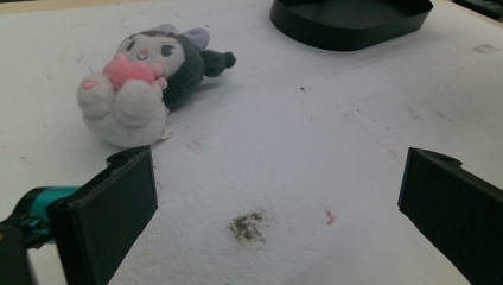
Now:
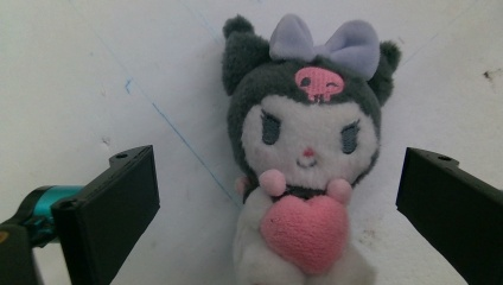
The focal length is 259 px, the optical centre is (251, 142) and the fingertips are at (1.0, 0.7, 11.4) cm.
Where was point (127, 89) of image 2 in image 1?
[79, 60]
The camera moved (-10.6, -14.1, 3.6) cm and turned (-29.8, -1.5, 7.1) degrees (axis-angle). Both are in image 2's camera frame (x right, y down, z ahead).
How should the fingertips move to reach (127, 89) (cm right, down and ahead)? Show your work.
Same point in image 1: (79, 60)
Lens distortion: small
Corrected for the turn = (79, 60) rotated by (29.8, 1.5, -7.1) degrees = (7, -99)
Disparity in y = -99 - 89 = -188 px
Pixels from centre = -99 - 142 = -241 px
Depth = (focal length * move down - pixels from centre * move ahead) / disparity = (259 * (-14.1) - (-241) * 3.6) / (-188) = (-3651.9 - (-867.6)) / (-188) = -2784.3 / (-188) = 14.8 cm
Right of the camera = (x - centre x) * depth / focal length = (127 - 251) * 14.8 / 259 = -7.1 cm
Down from the camera = (y - centre y) * depth / focal length = (89 - 142) * 14.8 / 259 = -3.0 cm
From the fingertips = (right, down, depth) - fingertips = (-7.1, -3.0, 14.8) - (1.0, 0.7, 11.4) = (-8.1, -3.7, 3.4) cm
Between the fingers? no
